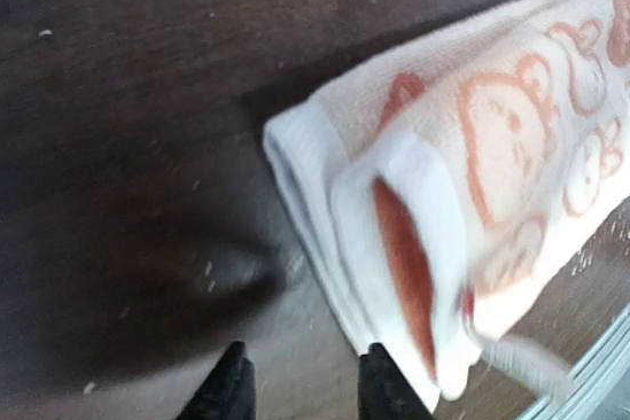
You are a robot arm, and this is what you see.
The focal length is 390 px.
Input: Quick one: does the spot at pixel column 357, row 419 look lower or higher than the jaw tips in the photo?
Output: lower
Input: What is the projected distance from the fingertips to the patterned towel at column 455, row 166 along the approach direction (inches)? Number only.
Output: 0.6
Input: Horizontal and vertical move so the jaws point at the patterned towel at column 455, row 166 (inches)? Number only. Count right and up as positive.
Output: [+1.4, +2.0]
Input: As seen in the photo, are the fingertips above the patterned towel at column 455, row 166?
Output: no
